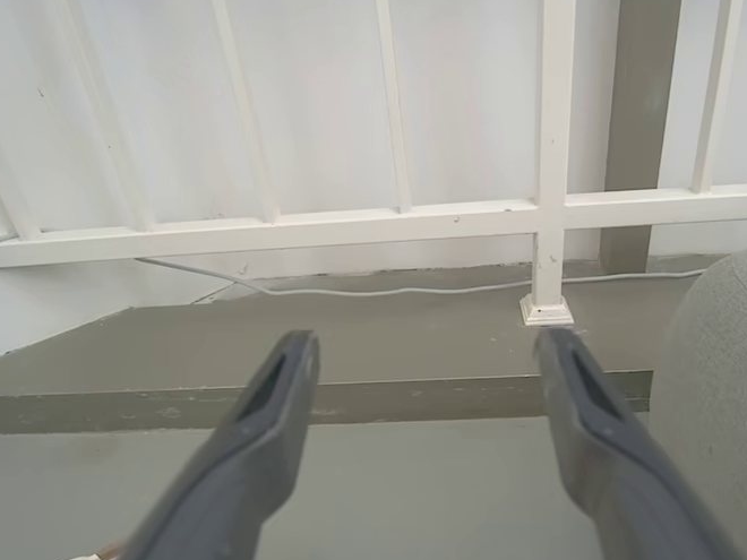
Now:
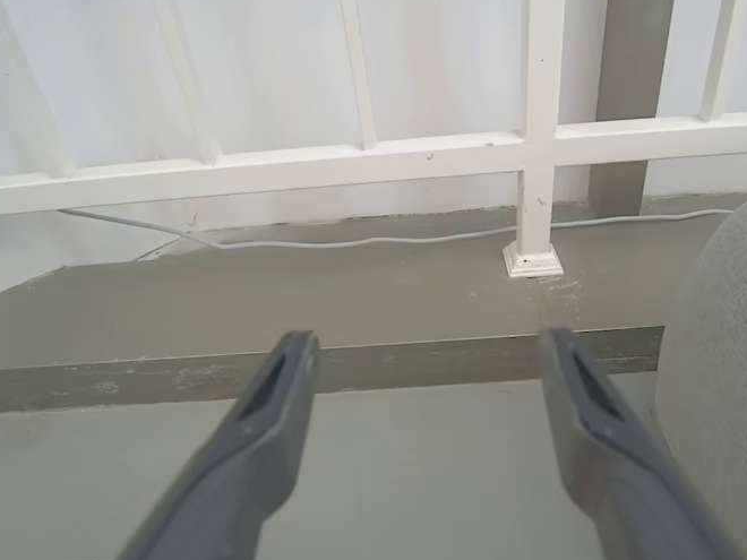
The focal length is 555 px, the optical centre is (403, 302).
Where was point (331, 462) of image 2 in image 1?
[364, 483]
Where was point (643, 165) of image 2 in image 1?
[647, 229]
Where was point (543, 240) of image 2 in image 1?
[555, 293]
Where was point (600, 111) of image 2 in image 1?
[608, 183]
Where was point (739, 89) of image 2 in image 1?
[726, 165]
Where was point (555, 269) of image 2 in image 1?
[566, 319]
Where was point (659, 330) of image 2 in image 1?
[650, 374]
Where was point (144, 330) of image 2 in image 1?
[203, 364]
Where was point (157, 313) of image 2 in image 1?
[214, 350]
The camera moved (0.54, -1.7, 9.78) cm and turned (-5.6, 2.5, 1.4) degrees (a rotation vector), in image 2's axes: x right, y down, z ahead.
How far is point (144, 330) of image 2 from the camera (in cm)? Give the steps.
Match in image 1: (203, 364)
Lens distortion: small
Without the rotation = (203, 364) rotated by (5.6, -2.5, -1.4) degrees = (178, 315)
Parallax in x = 178 - 144 = 34 px
Pixels from centre = 178 - 403 = -225 px
Depth = (focal length * move right - pixels from centre * move ahead) / parallax = (555 * 0.54 - (-225) * 9.78) / 34 = (299.7 - (-2200.5)) / 34 = 2500.2 / 34 = 73.5 cm
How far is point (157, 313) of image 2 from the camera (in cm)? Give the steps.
Match in image 1: (214, 350)
Lens distortion: small
Without the rotation = (214, 350) rotated by (5.6, -2.5, -1.4) degrees = (188, 301)
Parallax in x = 188 - 157 = 31 px
Pixels from centre = 188 - 403 = -215 px
Depth = (focal length * move right - pixels from centre * move ahead) / parallax = (555 * 0.54 - (-215) * 9.78) / 31 = (299.7 - (-2102.7)) / 31 = 2402.4 / 31 = 77.5 cm
